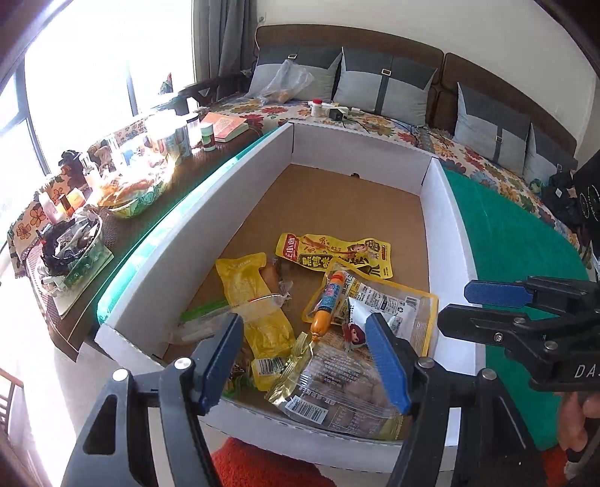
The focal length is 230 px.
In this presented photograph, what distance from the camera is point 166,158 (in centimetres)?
53.2

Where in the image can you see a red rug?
(255, 468)

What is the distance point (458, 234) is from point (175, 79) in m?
1.931

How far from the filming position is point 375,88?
98.4 centimetres

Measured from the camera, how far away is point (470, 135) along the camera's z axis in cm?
93.0

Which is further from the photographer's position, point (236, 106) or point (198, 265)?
point (236, 106)

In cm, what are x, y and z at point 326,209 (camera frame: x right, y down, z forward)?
(4.1, -8.3, 39.1)

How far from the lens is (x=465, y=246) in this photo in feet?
0.715

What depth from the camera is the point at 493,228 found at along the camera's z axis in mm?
401

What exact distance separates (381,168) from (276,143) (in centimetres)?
21.4

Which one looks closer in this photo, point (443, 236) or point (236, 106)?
point (443, 236)

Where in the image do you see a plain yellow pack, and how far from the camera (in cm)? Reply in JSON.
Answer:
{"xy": [242, 278], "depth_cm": 26.8}

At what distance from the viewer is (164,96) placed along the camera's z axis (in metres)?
1.001

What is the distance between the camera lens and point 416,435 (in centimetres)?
4.2

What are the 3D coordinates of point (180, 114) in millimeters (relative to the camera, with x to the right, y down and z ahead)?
(-751, -879, 1073)

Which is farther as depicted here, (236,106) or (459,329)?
(236,106)

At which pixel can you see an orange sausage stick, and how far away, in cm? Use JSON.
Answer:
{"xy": [327, 303], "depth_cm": 23.7}

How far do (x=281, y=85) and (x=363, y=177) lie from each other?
1056 mm

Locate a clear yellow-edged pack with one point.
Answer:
[390, 303]

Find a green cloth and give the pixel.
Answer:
(506, 240)

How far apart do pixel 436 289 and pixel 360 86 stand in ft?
4.109

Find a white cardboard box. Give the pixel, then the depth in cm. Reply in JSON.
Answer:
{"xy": [240, 194], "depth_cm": 32.6}

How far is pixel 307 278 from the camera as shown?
30.0cm
